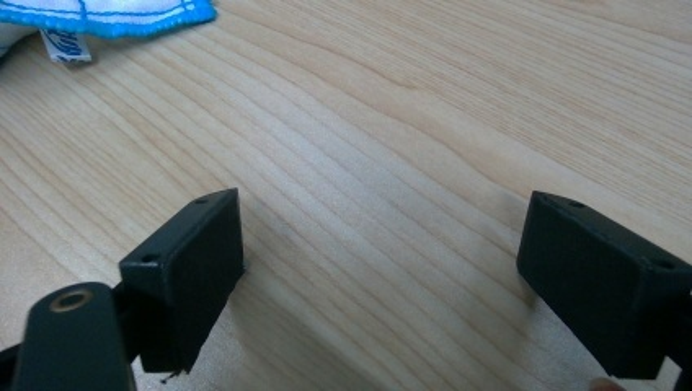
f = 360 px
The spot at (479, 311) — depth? 0.095 m
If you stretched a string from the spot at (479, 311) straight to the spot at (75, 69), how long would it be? 0.168 m
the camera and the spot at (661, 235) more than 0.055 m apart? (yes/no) yes
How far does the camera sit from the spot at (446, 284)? 0.098 m
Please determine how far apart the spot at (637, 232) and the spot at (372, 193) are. 0.080 m
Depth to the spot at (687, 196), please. 0.111 m
